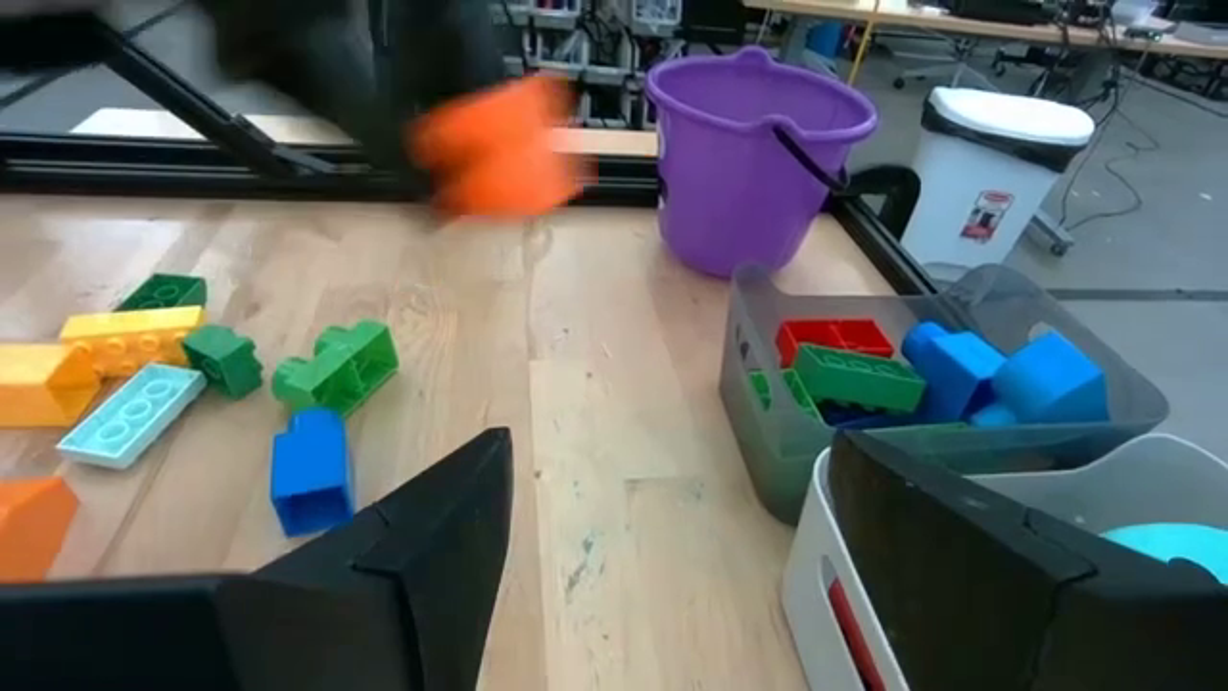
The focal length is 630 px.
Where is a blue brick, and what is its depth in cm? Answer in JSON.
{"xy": [313, 476], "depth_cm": 27.6}
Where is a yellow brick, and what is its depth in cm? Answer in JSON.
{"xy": [125, 338], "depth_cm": 33.2}
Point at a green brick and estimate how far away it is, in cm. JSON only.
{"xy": [872, 382], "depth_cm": 33.4}
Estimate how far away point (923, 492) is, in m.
0.08
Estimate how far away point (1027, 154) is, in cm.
172.9
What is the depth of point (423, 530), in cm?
7.0
